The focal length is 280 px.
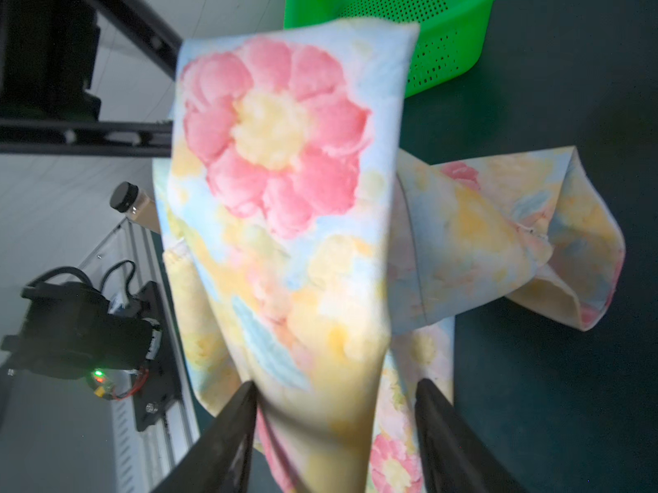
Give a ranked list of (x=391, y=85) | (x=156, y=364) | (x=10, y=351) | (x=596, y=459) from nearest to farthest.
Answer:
(x=391, y=85)
(x=596, y=459)
(x=10, y=351)
(x=156, y=364)

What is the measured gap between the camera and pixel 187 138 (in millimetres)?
71

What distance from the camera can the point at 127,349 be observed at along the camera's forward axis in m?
0.349

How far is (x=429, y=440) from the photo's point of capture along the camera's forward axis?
80 mm

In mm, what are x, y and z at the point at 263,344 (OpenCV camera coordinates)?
(-18, 25, 78)

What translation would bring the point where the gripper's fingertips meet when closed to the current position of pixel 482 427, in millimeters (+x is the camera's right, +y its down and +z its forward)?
(118, 80, 120)

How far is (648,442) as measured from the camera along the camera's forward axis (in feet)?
0.584

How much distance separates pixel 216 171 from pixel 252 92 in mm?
21

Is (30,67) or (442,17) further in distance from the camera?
(442,17)

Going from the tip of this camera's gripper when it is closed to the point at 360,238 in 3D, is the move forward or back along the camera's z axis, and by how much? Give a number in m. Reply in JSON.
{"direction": "back", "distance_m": 0.033}

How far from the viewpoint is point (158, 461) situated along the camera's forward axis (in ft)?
1.094

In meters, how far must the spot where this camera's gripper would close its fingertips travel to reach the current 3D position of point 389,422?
0.142

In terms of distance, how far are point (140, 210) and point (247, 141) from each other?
0.433 meters

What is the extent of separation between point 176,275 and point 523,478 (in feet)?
0.838

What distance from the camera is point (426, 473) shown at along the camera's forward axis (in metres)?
0.084

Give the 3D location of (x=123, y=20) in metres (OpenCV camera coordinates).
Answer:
(-0.057, -0.058, 0.074)

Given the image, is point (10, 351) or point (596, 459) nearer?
point (596, 459)

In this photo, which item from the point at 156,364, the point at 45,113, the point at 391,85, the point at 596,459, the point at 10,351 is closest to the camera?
the point at 391,85

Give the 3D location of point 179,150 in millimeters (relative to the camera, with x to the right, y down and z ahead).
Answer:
(-40, -24, 73)

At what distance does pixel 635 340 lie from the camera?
0.198 meters

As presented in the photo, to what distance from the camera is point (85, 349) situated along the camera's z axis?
295 millimetres

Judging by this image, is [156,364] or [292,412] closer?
[292,412]

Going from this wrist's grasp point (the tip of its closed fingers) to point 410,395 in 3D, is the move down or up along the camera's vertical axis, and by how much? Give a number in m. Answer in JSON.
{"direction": "down", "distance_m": 0.057}

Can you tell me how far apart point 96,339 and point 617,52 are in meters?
0.627

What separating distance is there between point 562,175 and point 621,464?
180 mm

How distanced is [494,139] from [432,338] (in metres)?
0.214

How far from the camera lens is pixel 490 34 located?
1.184ft
